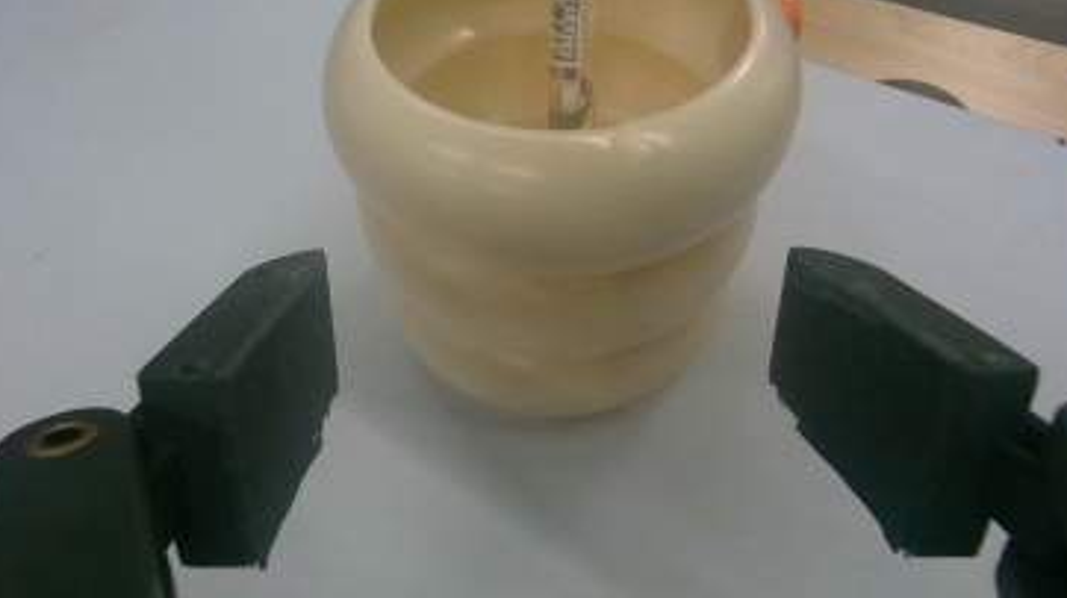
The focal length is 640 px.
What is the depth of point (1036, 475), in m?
0.07
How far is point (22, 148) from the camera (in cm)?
26.3
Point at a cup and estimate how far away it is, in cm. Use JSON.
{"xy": [564, 219], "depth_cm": 11.2}
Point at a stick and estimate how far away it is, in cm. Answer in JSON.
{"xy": [567, 30], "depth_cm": 15.5}
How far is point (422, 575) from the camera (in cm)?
16.6
